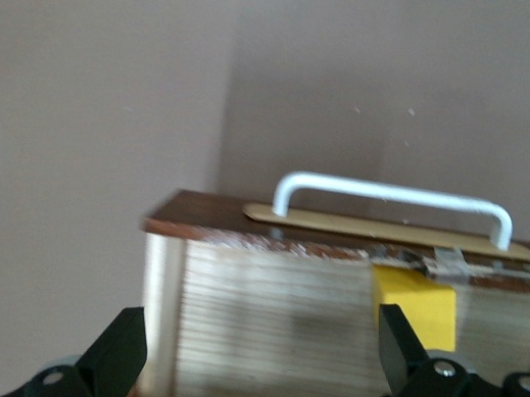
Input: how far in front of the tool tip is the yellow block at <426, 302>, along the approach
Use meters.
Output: 0.089 meters ahead.
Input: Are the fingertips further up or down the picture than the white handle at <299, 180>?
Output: The fingertips are further down in the picture.
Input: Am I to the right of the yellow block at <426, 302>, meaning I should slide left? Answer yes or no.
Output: No
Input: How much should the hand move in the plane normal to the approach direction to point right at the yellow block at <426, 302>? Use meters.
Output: You'd move 0.101 meters to the right and 0.039 meters down.
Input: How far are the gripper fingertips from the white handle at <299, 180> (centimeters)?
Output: About 11.9 centimeters straight-line.
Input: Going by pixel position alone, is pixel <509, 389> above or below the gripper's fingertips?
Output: Pixel <509, 389> appears below the gripper's fingertips in the picture.
